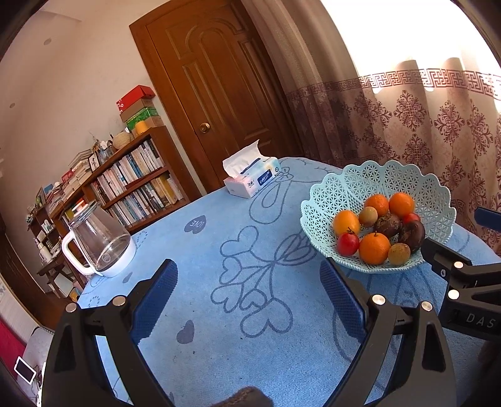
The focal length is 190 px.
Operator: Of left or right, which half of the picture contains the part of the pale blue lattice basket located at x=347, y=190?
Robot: Right.
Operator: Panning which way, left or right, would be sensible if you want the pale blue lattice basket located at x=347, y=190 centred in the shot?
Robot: Right.
